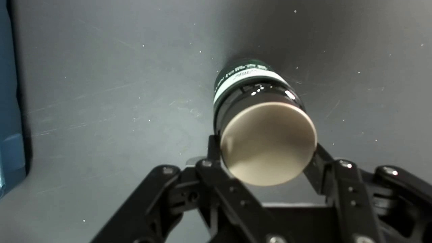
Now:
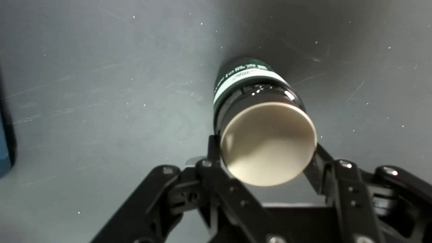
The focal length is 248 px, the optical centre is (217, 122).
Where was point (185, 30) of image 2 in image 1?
[186, 57]
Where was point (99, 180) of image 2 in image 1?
[105, 189]
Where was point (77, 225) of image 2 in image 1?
[81, 233]
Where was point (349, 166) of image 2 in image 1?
on the gripper
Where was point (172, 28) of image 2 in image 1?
[175, 55]
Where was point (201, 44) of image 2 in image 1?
[199, 68]
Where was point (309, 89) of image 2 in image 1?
hidden
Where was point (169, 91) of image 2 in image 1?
[171, 108]
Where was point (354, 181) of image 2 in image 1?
on the gripper
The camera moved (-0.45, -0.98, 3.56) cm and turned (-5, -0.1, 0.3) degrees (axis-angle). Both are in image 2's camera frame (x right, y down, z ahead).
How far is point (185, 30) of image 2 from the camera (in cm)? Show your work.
Match in image 1: (186, 57)
Lens distortion: small
With the camera's turn undone = (186, 57) rotated by (5, 0.1, -0.3) degrees = (185, 33)
Shift in y = 33 − 30 = 3 px, too small to triangulate
Estimated depth ≈ 24.1 cm
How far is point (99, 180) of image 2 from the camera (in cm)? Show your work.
Match in image 1: (105, 189)
Lens distortion: small
With the camera's turn undone = (105, 189) rotated by (5, 0.1, -0.3) degrees = (108, 167)
Shift in y = 167 − 180 = -13 px
Pixels from centre = 167 − 122 = 45 px
Depth = (focal length × move down − pixels from centre × move ahead) / shift = (248 × (-0.98) − 45 × 3.56) / (-13) = (-243.04 − 160.2) / (-13) = -403.24 / (-13) = 31.0 cm
